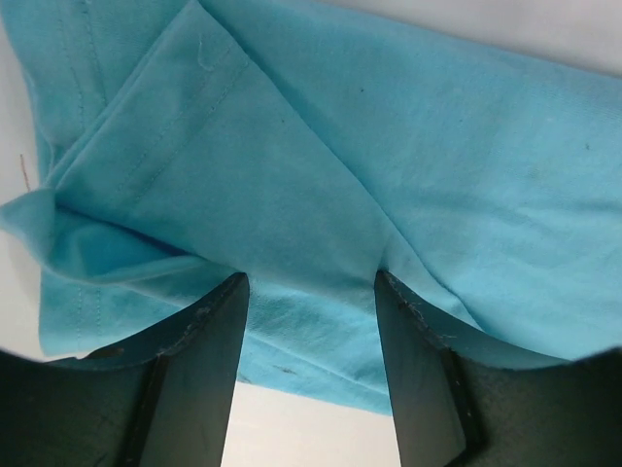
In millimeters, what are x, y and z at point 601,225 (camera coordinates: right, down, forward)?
(103, -4, 135)

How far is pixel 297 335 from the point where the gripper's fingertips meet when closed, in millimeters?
32

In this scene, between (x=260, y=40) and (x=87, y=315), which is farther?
(x=87, y=315)

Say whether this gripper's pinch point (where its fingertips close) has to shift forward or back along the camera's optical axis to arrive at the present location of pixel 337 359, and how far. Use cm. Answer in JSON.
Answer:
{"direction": "forward", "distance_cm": 2.4}

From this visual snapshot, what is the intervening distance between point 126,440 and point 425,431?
62mm

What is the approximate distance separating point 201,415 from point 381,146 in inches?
3.64

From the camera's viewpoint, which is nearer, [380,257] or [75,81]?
[75,81]

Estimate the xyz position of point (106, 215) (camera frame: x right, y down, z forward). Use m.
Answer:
(-0.071, -0.007, 0.128)

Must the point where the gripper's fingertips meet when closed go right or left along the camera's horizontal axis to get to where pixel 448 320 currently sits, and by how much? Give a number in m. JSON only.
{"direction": "right", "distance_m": 0.036}

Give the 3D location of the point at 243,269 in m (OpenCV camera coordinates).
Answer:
(-0.027, 0.013, 0.143)

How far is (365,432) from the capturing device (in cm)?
22.0

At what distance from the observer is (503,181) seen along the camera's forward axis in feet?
0.417

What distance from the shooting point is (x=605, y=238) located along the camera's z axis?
13.8 centimetres

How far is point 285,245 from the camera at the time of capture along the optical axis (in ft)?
0.449

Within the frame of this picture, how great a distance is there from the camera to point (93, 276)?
0.125m

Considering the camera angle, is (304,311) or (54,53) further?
(304,311)

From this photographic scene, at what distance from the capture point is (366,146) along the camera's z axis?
122 millimetres

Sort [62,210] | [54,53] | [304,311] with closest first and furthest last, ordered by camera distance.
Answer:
1. [54,53]
2. [62,210]
3. [304,311]

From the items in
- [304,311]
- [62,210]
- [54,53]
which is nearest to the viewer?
[54,53]

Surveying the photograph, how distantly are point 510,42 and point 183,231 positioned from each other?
0.120 meters

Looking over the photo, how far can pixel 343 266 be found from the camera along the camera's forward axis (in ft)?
0.471

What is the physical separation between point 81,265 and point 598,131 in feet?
0.567

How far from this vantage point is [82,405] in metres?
0.050

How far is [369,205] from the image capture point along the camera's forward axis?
0.435ft

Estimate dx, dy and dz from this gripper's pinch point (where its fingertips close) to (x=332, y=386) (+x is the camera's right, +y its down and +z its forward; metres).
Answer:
(0.011, 0.057, 0.040)

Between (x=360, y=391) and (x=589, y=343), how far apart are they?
4.22 inches

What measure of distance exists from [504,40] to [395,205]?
59mm
